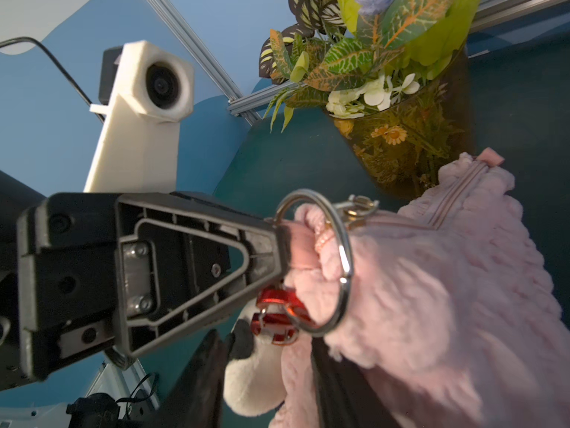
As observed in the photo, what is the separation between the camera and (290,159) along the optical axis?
624mm

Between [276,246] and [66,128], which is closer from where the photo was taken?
[276,246]

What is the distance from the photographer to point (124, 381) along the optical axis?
514 mm

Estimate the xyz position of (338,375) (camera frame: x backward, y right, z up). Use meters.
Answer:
(-0.071, 0.014, -0.040)

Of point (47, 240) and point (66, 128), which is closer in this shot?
point (47, 240)

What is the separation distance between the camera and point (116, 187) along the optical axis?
0.377ft

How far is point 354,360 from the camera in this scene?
0.074 meters

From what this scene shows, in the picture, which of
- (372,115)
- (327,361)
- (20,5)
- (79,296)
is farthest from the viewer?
(20,5)

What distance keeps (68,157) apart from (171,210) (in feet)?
2.092

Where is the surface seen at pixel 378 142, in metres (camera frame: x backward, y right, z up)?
(-0.311, 0.111, 0.082)

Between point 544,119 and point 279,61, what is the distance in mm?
345

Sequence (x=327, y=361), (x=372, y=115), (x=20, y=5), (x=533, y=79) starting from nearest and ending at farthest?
(x=327, y=361) < (x=372, y=115) < (x=533, y=79) < (x=20, y=5)

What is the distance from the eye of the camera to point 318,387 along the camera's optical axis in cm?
7.3

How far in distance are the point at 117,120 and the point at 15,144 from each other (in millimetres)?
608

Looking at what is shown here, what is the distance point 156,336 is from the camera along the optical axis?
0.103 m

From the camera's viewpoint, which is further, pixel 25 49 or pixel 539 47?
pixel 25 49

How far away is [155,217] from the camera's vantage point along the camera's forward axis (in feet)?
0.349

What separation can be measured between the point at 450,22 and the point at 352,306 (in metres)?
0.262

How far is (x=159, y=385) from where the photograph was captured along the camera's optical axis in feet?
1.558

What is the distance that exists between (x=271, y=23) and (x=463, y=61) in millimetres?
485

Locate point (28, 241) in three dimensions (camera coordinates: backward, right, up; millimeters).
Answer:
(-92, -103, -10)

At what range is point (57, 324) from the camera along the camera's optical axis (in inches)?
3.75

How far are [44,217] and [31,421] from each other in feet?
1.278
